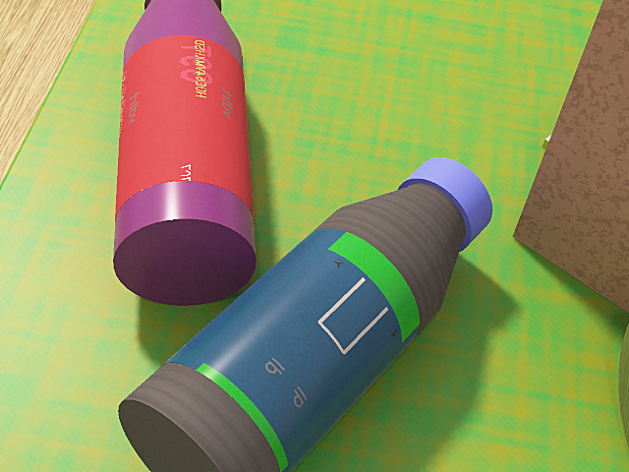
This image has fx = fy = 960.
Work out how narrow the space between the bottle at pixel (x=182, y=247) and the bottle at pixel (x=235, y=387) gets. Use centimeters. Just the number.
0.7

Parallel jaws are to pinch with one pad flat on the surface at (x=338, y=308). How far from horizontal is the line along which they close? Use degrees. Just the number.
70

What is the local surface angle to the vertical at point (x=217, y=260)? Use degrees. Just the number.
0

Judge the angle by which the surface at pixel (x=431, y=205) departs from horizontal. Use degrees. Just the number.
22

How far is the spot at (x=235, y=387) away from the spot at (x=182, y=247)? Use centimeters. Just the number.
6.1

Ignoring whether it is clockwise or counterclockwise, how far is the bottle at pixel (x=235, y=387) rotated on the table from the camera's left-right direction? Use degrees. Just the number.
51

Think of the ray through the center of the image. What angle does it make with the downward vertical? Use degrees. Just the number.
40

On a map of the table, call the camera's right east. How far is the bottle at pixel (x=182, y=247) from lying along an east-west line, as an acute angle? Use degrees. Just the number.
85

